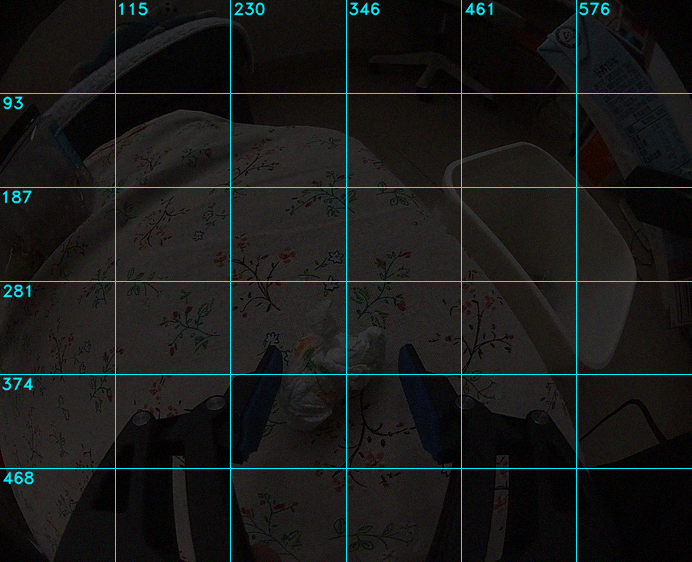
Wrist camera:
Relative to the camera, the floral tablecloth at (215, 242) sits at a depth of 163 millimeters.
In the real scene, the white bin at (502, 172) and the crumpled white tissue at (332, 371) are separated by 290 millimeters, point to point.
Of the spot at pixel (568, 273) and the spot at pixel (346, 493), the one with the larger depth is the spot at pixel (568, 273).
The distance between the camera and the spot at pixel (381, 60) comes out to 830 millimeters.
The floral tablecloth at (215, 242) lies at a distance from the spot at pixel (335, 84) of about 986 millimeters.
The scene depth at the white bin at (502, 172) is 247 millimeters.
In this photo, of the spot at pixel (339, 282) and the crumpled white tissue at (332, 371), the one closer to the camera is the crumpled white tissue at (332, 371).
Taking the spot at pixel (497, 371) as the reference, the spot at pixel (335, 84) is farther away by 681 millimeters.
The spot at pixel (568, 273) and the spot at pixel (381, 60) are 1111 millimeters apart.
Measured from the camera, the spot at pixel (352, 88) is 787 millimeters away.
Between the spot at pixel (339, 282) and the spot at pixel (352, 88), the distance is 963 millimeters.
